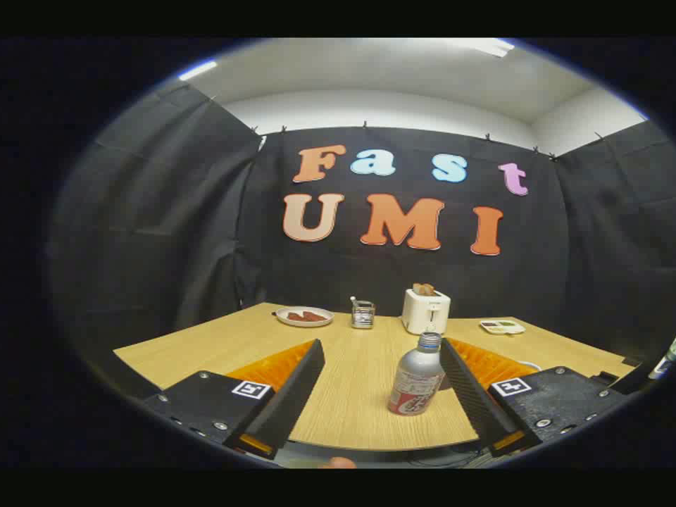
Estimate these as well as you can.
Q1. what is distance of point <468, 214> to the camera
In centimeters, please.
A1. 82.7

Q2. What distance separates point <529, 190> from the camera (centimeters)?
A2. 76.8

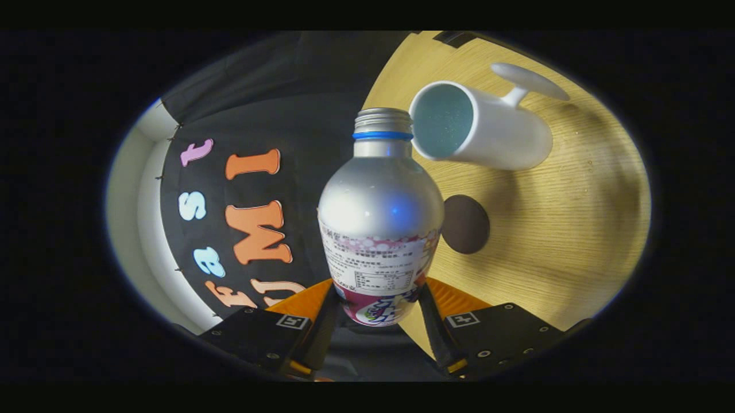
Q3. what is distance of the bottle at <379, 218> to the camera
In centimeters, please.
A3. 7.5

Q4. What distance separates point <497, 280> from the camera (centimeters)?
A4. 15.3

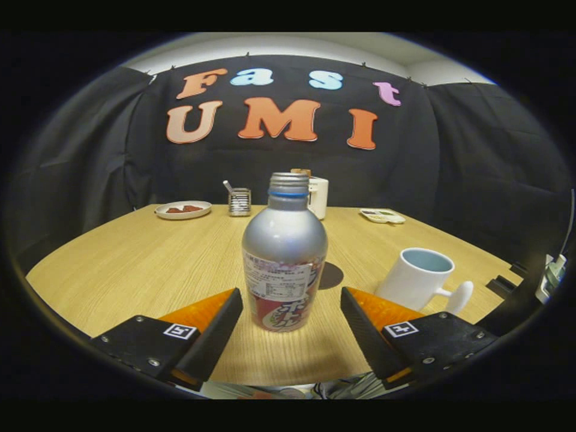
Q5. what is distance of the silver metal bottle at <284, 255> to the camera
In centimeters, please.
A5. 12.8

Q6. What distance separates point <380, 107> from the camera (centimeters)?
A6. 67.6

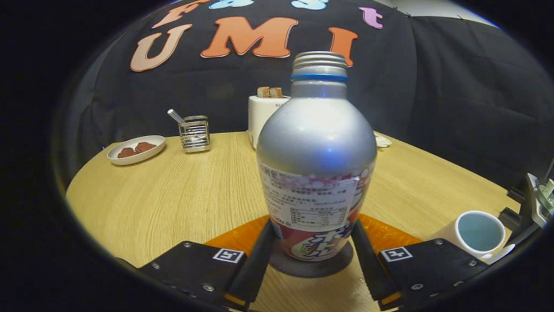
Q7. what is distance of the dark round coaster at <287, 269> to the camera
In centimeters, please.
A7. 12.8

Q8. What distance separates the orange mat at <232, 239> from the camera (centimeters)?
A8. 10.3

